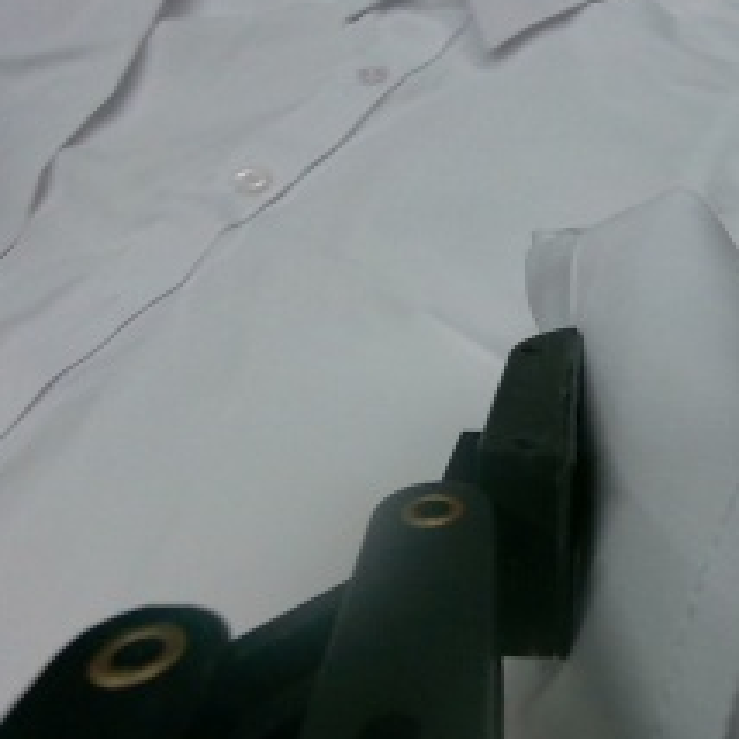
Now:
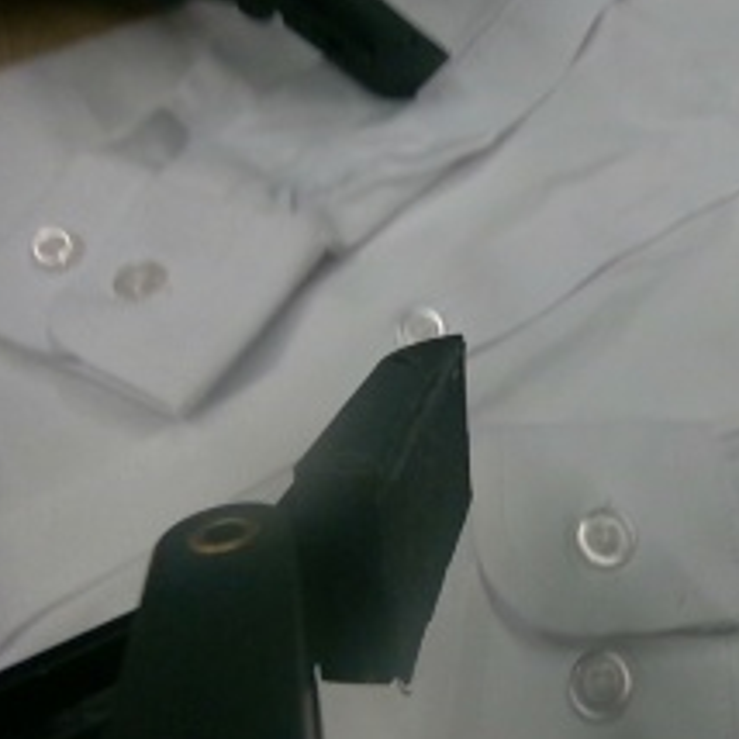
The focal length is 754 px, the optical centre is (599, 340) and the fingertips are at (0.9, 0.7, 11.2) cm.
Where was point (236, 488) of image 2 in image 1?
out of view
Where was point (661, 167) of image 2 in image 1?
[111, 281]
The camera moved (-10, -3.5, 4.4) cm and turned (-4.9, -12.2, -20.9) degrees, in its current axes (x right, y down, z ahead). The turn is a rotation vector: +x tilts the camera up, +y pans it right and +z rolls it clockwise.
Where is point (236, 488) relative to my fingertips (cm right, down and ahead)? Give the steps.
In image 1: out of view, so can't triangulate
Depth ~ 16.2 cm
Right of the camera = (x - centre x) * depth / focal length = (236 - 599) * 16.2 / 754 = -7.8 cm
Down from the camera = (y - centre y) * depth / focal length = (488 - 340) * 16.2 / 754 = 3.2 cm
From the fingertips = (right, down, depth) - fingertips = (-7.8, 3.2, 16.2) - (0.9, 0.7, 11.2) = (-8.7, 2.5, 5.0) cm
Between the fingers? no
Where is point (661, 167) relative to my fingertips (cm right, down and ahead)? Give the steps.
In image 1: (111, 281)
Lens distortion: small
With the camera's turn undone = (111, 281) rotated by (4.9, 12.2, 20.9) degrees = (362, 96)
Disparity in x = 362 - 661 = -299 px
Pixels from centre = 362 - 599 = -237 px
Depth = (focal length * move right - pixels from centre * move ahead) / disparity = (754 * (-10) - (-237) * 4.4) / (-299) = (-7540 - (-1042.8)) / (-299) = -6497.2 / (-299) = 21.7 cm
Right of the camera = (x - centre x) * depth / focal length = (661 - 599) * 21.7 / 754 = 1.8 cm
Down from the camera = (y - centre y) * depth / focal length = (167 - 340) * 21.7 / 754 = -5.0 cm
From the fingertips = (right, down, depth) - fingertips = (1.8, -5.0, 21.7) - (0.9, 0.7, 11.2) = (0.9, -5.7, 10.5) cm
Between the fingers? no
